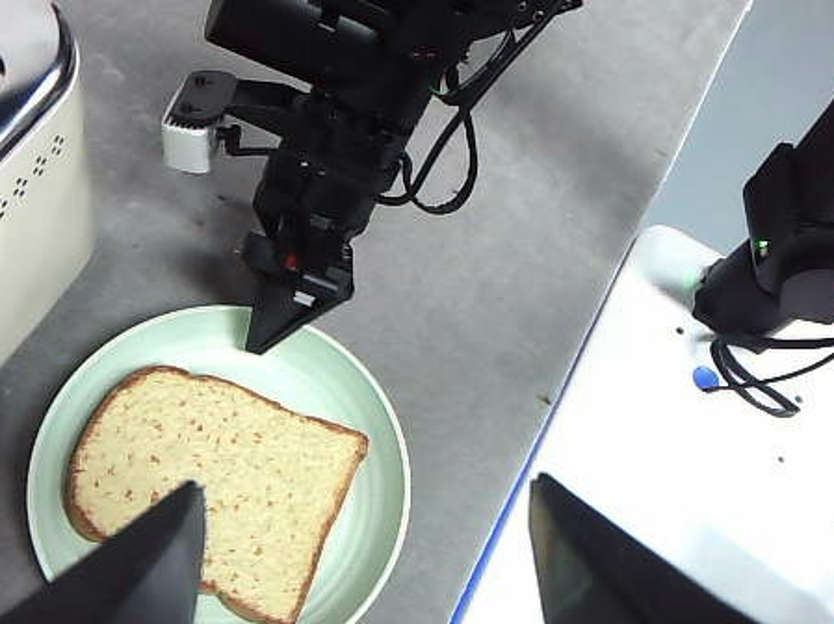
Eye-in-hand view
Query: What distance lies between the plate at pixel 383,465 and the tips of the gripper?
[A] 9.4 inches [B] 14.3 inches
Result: B
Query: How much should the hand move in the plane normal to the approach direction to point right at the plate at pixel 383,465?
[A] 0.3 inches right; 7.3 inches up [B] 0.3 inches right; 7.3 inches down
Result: B
